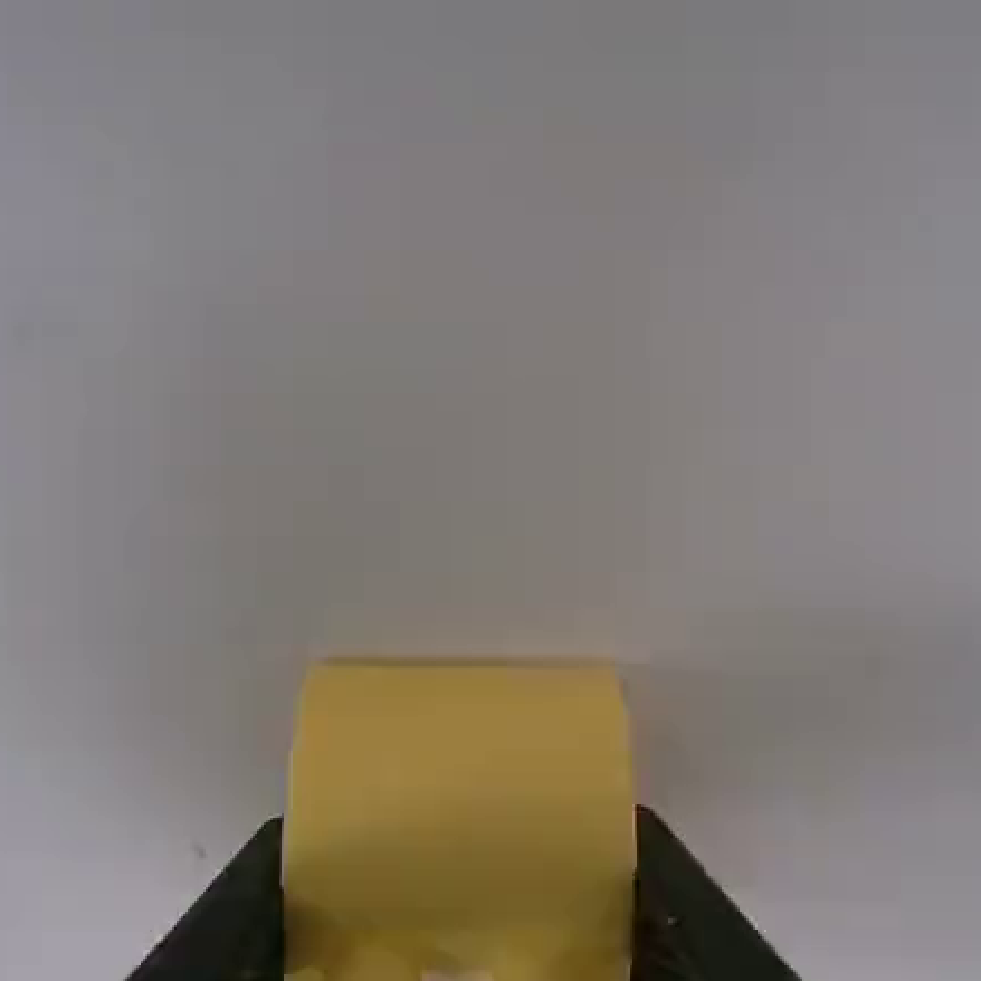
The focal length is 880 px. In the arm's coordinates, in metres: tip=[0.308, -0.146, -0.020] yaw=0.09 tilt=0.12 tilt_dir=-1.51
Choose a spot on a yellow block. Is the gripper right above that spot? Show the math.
Yellow block: at (459, 774)
Spot straight below the gripper: (459, 861)
Error right in the picture ≈ 0.000 m
Error up in the picture ≈ 0.019 m
Picture right, in the arm's axes = (cos(yaw), sin(yaw)) = (cos(0.09), sin(0.09)) = (0.996, 0.090)
Picture up, in the arm's axes = (-sin(yaw), cos(yaw)) = (-0.090, 0.996)
Move = error right × picture right + error up × picture up = 0.000 × (0.996, 0.090) + 0.019 × (-0.090, 0.996) = (-0.002, 0.019) m
Target = tip + move = (0.308, -0.146) + (-0.002, 0.019) = (0.306, -0.127) m
Distance to move = √((-0.002)² + 0.019²) = 0.019 m
Lined up (within 0.02 m)? 0.019 < 0.02, so yes
